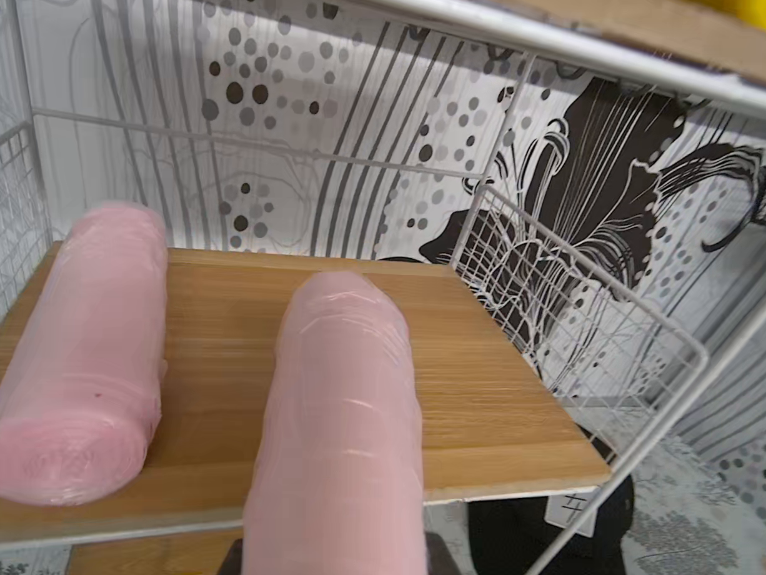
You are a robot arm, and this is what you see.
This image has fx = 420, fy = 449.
**Would a gripper entering from the right border of the photo reach the roll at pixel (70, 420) sooner than one entering from the left border?**
no

**After flipping this image so left swaps with right, is the roll on the right or left?**
right

